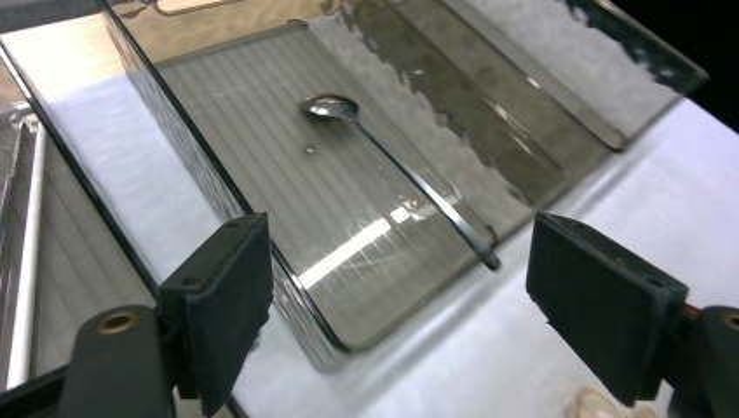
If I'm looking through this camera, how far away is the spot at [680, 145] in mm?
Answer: Around 365 mm
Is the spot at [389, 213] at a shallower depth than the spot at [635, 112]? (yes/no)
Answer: Yes
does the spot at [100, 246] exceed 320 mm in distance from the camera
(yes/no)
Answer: No
